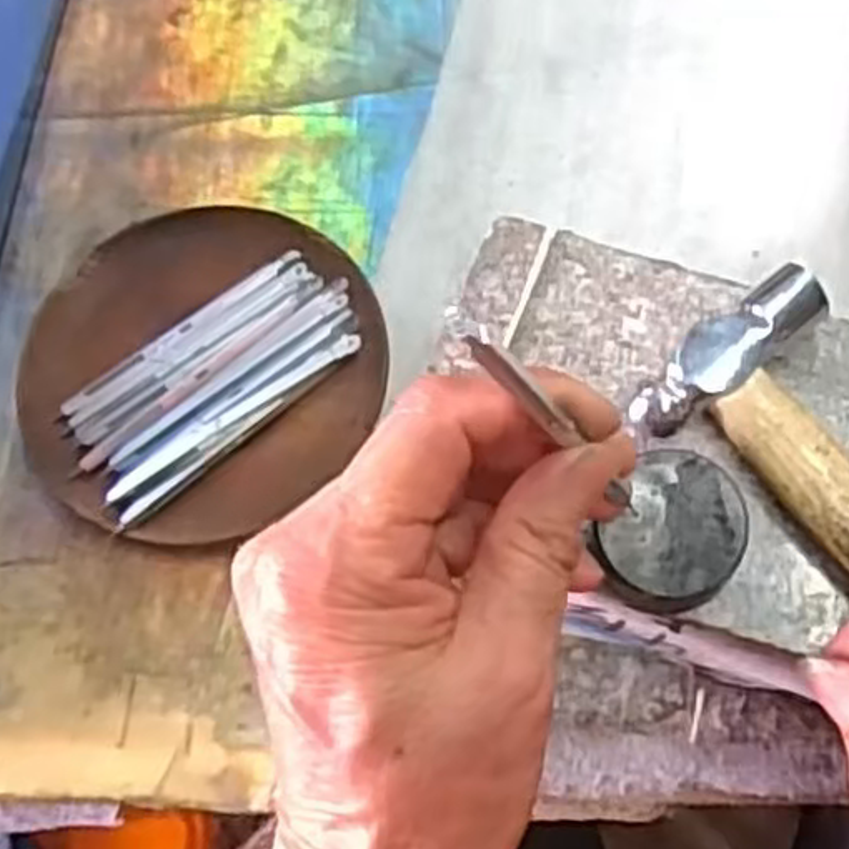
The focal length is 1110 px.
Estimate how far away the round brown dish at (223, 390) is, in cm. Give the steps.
Edge pixels: (16, 381), (387, 381)
Physical span: about 12.3 cm
Span in the image = 387 - 16 = 371 px
Distance from the camera = focal length * physical span / span in the image = 1110 * 12.3 / 371 = 36.8 cm
